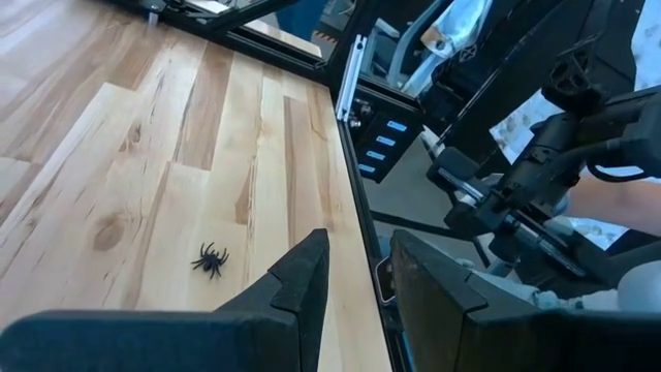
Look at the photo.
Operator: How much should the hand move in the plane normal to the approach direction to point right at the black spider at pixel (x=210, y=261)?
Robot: left 118 mm; down 105 mm
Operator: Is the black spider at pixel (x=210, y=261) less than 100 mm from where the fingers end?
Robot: no
